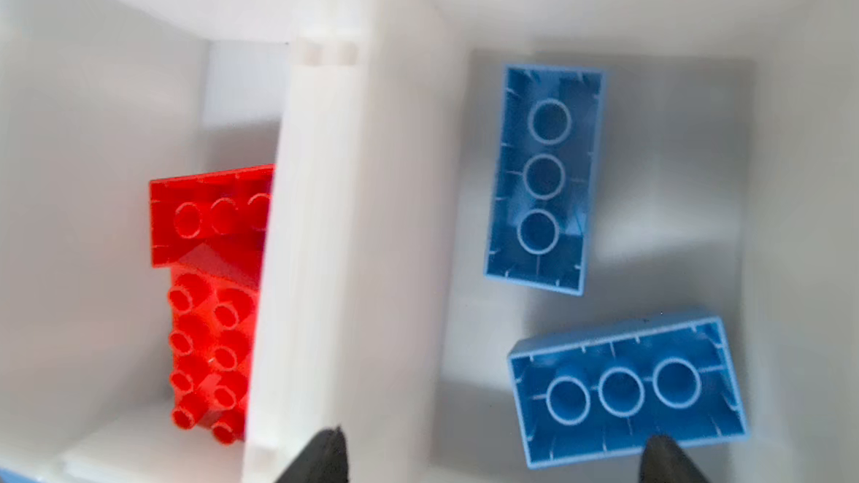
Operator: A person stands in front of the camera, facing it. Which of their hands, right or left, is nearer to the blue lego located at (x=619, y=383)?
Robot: left
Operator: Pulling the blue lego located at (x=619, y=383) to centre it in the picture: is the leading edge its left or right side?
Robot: left
